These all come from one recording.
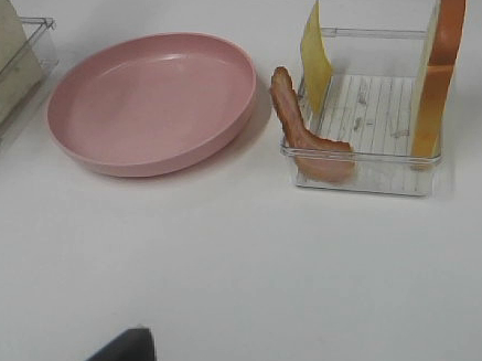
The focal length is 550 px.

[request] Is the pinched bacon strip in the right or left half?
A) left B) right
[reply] B
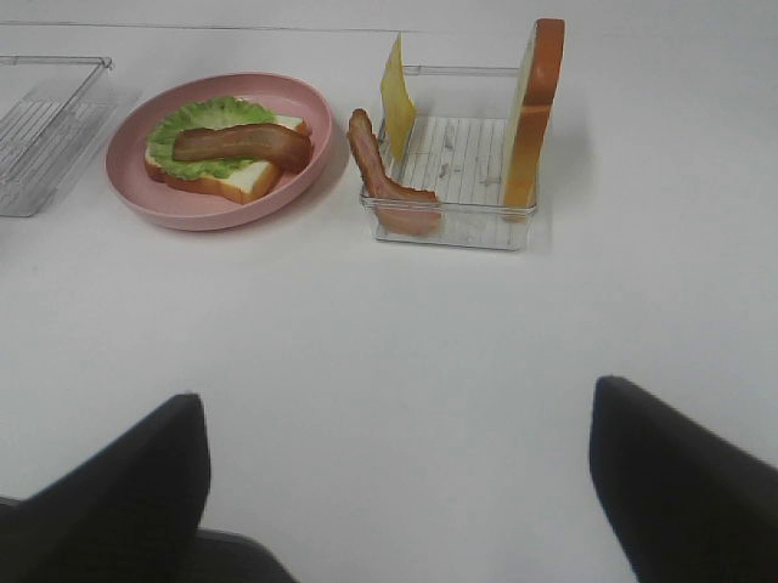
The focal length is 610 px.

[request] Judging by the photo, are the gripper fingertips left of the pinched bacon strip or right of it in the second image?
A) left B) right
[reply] B
